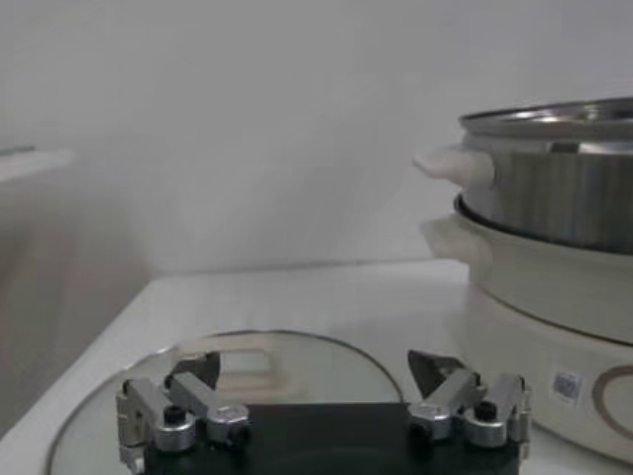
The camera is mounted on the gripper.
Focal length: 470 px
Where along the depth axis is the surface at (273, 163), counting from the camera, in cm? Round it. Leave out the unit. 68
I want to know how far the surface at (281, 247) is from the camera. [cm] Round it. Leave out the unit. 72
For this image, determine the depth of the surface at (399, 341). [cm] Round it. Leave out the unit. 49
